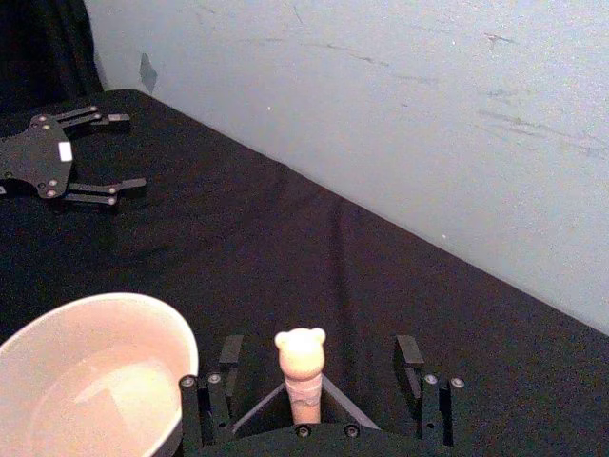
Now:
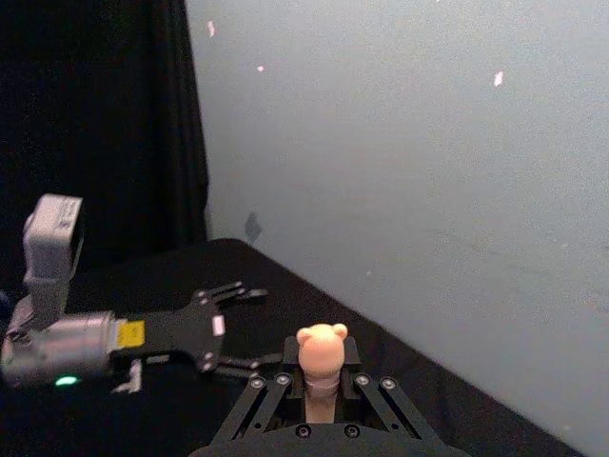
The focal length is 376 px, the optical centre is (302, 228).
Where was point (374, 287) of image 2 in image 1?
[275, 123]
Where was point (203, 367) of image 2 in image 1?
[46, 195]
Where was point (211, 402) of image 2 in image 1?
[96, 244]
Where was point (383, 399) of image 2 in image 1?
on the gripper
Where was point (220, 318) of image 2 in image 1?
[67, 144]
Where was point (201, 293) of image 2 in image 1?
[42, 118]
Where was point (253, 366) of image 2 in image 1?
[111, 191]
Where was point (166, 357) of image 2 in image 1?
[2, 188]
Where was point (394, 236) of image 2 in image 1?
[290, 59]
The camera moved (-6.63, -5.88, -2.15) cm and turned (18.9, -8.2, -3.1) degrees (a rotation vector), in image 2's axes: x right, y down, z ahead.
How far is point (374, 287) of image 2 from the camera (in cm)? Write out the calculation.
Match in image 1: (275, 123)
Lens distortion: small
Corrected for the turn = (275, 123) rotated by (-18.9, 8.2, 3.1) degrees = (332, 250)
Disparity in x = 332 − 374 = -42 px
Pixels from centre = 332 − 302 = 30 px
Depth = (focal length × move right − pixels from centre × move ahead) ÷ disparity = (376 × (-6.63) − 30 × (-2.15)) ÷ (-42) = (-2492.88 − (-64.5)) ÷ (-42) = -2428.38 ÷ (-42) = 57.8 cm
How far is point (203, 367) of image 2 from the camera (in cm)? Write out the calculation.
Match in image 1: (46, 195)
Lens distortion: small
Corrected for the turn = (46, 195) rotated by (-18.9, 8.2, 3.1) degrees = (113, 307)
Disparity in x = 113 − 203 = -90 px
Pixels from centre = 113 − 302 = -189 px
Depth = (focal length × move right − pixels from centre × move ahead) ÷ disparity = (376 × (-6.63) − (-189) × (-2.15)) ÷ (-90) = (-2492.88 − 406.35) ÷ (-90) = -2899.23 ÷ (-90) = 32.2 cm
